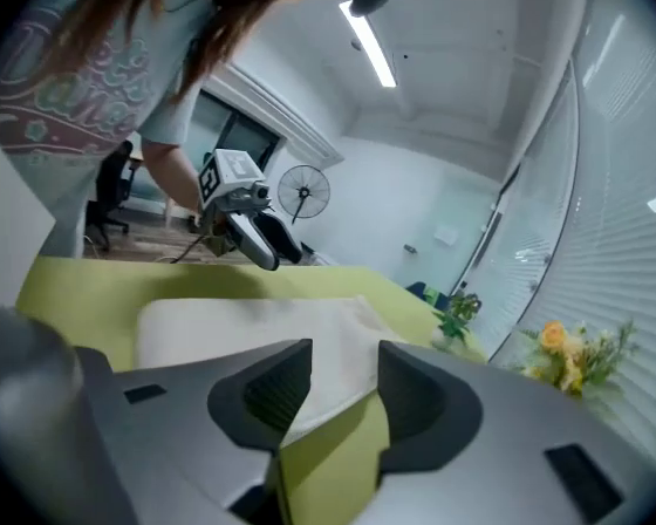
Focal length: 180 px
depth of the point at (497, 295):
0.676 m
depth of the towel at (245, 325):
0.193 m
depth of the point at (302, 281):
0.340 m
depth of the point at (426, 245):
2.049 m
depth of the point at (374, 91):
2.252 m
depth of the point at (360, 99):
2.418 m
